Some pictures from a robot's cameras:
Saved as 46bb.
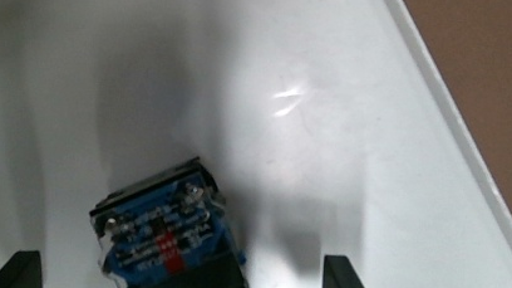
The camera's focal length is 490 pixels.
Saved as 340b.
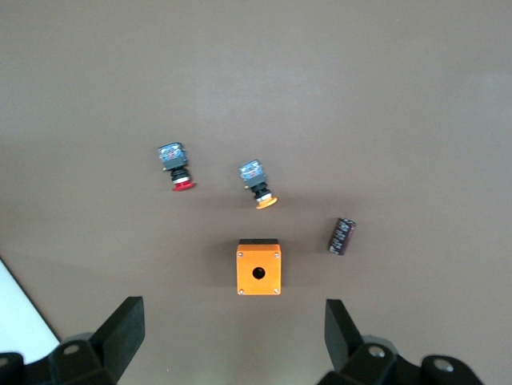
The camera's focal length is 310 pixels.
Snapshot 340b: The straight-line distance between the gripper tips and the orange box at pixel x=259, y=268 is 363 mm.
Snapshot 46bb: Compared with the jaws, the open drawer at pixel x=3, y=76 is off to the left.
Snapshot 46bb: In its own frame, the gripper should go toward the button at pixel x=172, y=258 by 2 mm to the left and 18 mm up.
